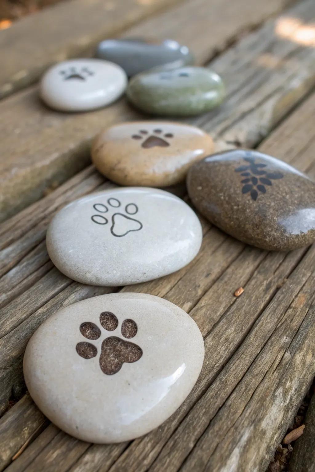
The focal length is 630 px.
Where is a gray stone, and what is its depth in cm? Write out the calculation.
Location: (144, 54)
Opposite edges: (97, 52), (193, 57)
Size in pixels = sqrt((193 - 97)**2 + (57 - 52)**2) = 96 px
Real size ~ 6.3 cm
Distance from the camera = focal length * real size / size in pixels = 630 * 6.3 / 96 = 41.3 cm
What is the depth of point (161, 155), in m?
0.314
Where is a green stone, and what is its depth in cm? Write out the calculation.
Location: (176, 91)
Opposite edges: (127, 93), (224, 89)
Size in pixels = sqrt((224 - 127)**2 + (93 - 89)**2) = 97 px
Real size ~ 5.6 cm
Distance from the camera = focal length * real size / size in pixels = 630 * 5.6 / 97 = 36.4 cm
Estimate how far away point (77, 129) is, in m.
0.364
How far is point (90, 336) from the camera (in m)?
0.234
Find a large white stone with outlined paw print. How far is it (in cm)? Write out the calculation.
Location: (113, 365)
Opposite edges: (29, 389), (203, 341)
Size in pixels = sqrt((203 - 29)**2 + (389 - 341)**2) = 180 px
Real size ~ 6.5 cm
Distance from the camera = focal length * real size / size in pixels = 630 * 6.5 / 180 = 22.8 cm
